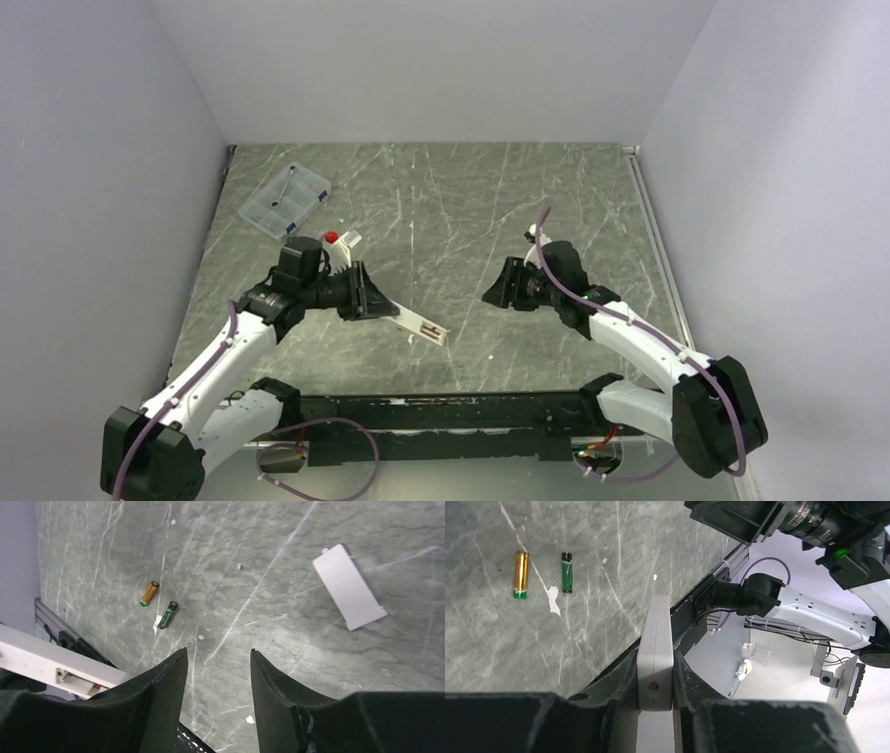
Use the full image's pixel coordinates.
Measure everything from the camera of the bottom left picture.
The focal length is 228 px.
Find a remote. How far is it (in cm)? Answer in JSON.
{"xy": [52, 661], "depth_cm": 20.0}
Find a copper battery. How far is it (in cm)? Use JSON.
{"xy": [149, 593], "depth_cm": 30.6}
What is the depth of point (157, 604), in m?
0.311
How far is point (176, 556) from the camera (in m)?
0.277
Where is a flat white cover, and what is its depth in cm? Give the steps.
Pixel: (348, 586)
Edge pixels: (328, 549), (368, 622)
Apparent size = sqrt((368 - 328)^2 + (622 - 549)^2) = 83 px
True size: about 6.2 cm
Depth = focal length * true size / apparent size = 228 * 6.2 / 83 = 17.0 cm
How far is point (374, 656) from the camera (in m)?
0.167
